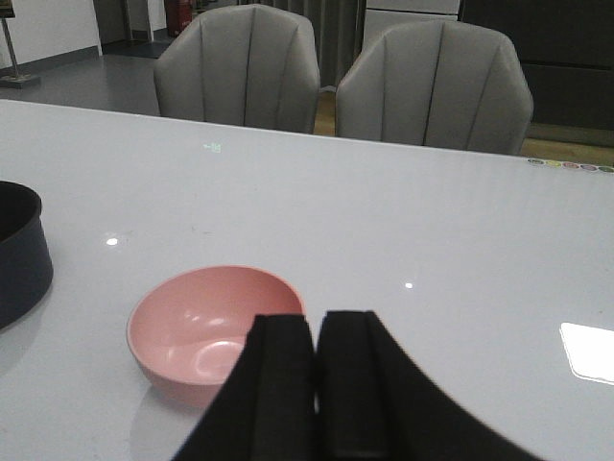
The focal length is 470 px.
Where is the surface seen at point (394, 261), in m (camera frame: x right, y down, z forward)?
(0.104, 0.048, 0.540)

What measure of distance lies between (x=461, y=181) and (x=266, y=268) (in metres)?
0.374

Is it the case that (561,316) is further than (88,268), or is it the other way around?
(88,268)

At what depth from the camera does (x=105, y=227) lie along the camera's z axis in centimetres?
58.2

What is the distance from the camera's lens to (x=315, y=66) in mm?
1265

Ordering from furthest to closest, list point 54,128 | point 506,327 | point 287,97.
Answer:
1. point 287,97
2. point 54,128
3. point 506,327

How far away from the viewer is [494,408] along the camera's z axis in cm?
37.0

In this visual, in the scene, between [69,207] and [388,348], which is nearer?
[388,348]

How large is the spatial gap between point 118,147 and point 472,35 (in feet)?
2.972

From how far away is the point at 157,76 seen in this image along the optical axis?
4.373ft

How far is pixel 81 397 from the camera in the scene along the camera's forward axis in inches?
14.37

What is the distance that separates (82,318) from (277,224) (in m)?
0.252

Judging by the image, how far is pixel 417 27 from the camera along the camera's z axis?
4.078ft

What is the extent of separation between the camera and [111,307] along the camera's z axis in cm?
45.3

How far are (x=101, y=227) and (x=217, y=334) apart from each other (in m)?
0.261

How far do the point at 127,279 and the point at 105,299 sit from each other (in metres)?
0.035

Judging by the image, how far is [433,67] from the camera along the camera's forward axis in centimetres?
124.9

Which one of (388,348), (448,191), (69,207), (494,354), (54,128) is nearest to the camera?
(388,348)

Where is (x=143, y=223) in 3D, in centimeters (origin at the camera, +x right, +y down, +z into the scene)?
(-20.2, 0.5, 59.5)

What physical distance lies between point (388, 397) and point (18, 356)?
16.22 inches

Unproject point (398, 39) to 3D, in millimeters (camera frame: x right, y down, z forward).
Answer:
(246, -468, 1240)

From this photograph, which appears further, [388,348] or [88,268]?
[88,268]

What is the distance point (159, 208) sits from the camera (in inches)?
24.77
